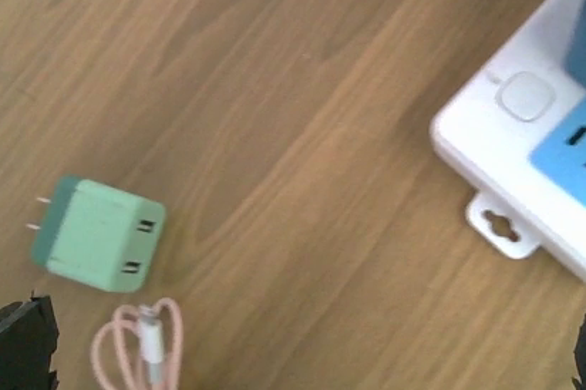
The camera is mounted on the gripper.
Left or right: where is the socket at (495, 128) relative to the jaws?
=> Right
